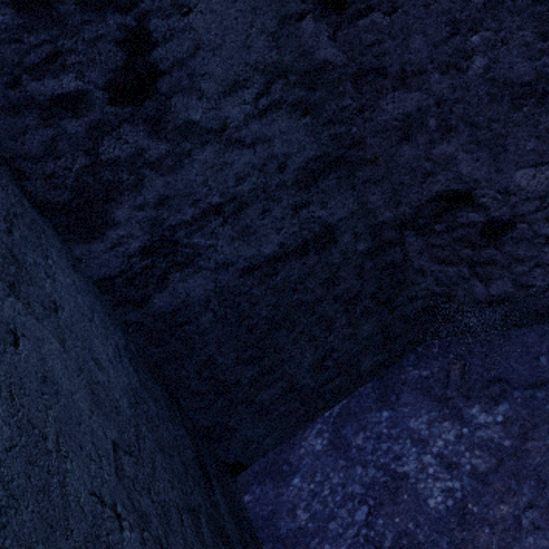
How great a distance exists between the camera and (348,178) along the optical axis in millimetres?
3502

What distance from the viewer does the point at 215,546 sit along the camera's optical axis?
250cm

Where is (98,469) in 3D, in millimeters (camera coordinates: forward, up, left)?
(1704, -584, 539)

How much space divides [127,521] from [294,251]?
217 centimetres

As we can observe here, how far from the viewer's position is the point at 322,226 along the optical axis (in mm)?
3572

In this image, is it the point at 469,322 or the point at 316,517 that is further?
the point at 469,322

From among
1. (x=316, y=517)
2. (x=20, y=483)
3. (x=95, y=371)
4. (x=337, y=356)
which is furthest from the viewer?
(x=337, y=356)

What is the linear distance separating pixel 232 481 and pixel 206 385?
0.75 meters

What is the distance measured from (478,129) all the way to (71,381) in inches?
107

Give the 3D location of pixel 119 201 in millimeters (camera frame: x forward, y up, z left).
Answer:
(3047, 463, 930)

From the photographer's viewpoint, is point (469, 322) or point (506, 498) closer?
point (506, 498)

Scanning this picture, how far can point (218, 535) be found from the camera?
8.74 feet

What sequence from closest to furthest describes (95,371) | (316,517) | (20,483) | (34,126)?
(20,483), (95,371), (34,126), (316,517)

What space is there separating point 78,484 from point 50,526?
25 cm

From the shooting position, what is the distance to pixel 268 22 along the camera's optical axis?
9.57ft

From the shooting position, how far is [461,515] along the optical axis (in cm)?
310

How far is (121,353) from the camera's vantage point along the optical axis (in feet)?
9.34

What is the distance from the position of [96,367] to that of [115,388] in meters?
0.15

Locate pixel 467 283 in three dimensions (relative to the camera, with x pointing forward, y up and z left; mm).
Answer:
(3833, -53, -1521)

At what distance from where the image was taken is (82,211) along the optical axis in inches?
118

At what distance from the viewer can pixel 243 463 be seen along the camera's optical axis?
408 centimetres

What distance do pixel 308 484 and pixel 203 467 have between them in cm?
92

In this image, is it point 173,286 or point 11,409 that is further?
point 173,286
